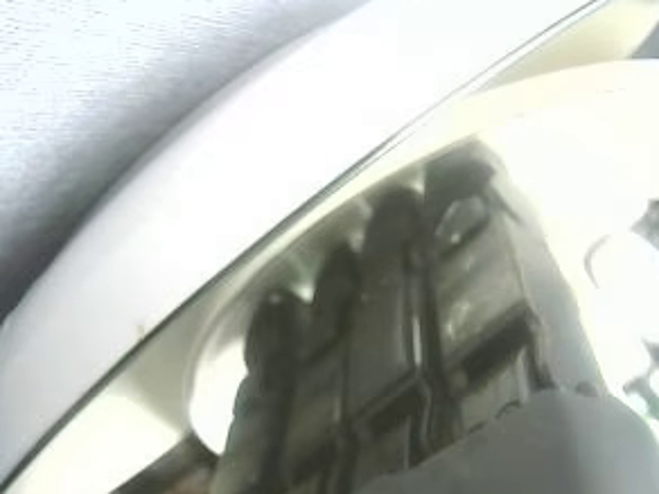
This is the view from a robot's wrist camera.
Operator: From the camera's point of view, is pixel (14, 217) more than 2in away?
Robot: yes
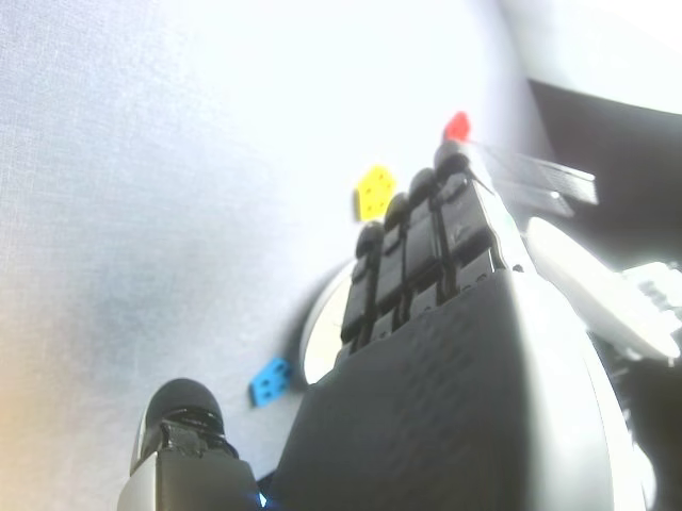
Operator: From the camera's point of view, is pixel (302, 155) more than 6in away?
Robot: yes
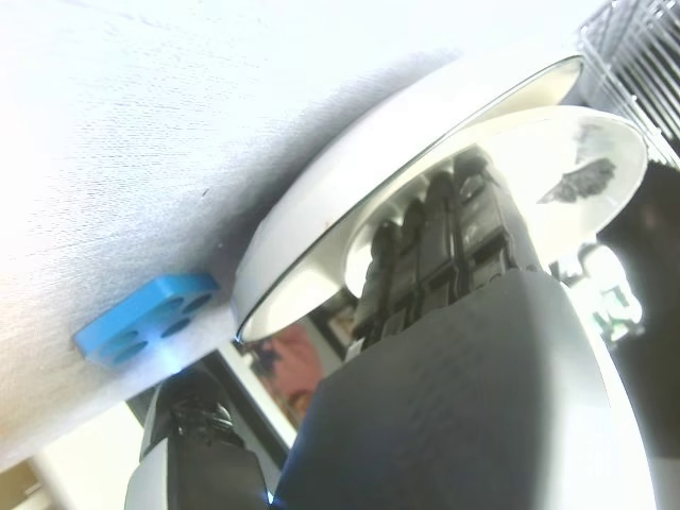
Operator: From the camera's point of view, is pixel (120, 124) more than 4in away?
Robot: no
